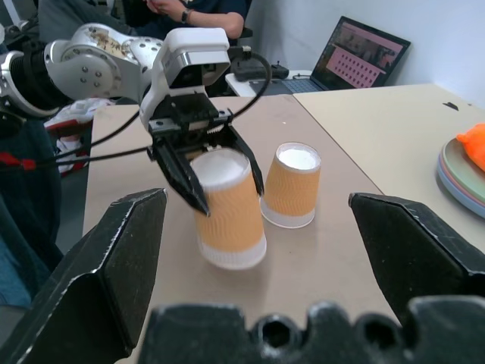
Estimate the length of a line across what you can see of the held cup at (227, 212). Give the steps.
True size ≈ 11.7 cm
Edge pixels: (217, 148), (237, 269)
Size in the image = sqrt((237 - 217)^2 + (269 - 148)^2) = 123 px
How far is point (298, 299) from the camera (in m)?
0.30
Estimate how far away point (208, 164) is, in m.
0.26
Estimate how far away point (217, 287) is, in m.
0.29
